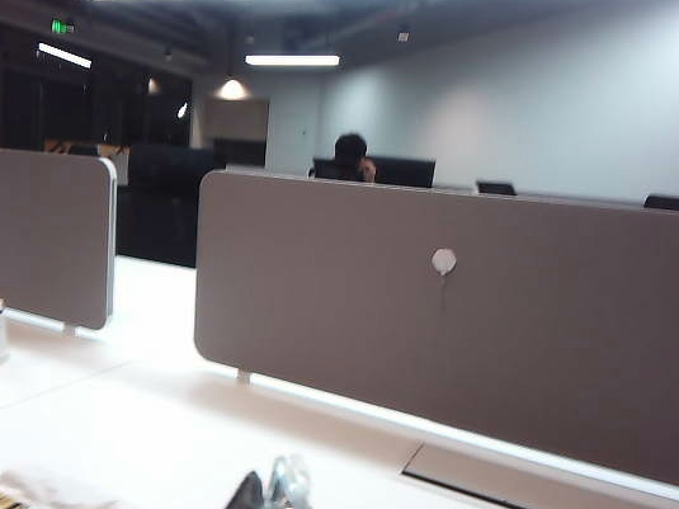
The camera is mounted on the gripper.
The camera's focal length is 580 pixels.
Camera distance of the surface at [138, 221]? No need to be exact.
Around 211 centimeters.

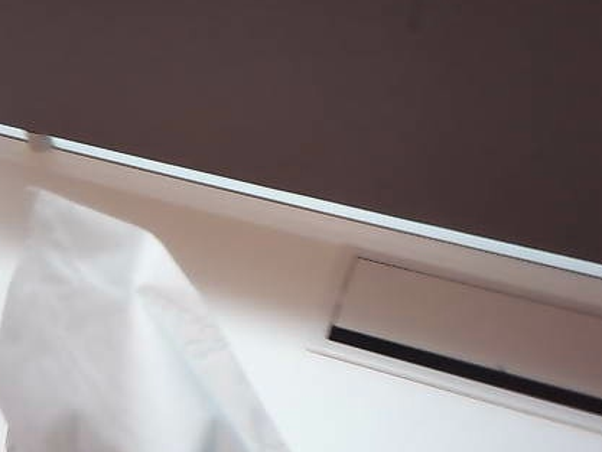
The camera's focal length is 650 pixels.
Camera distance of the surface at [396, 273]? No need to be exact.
Around 53 centimeters.

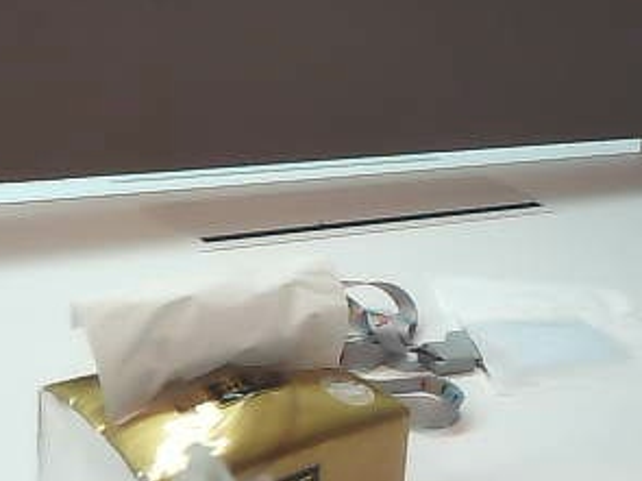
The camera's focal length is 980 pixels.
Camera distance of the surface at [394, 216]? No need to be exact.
Around 89 centimeters.

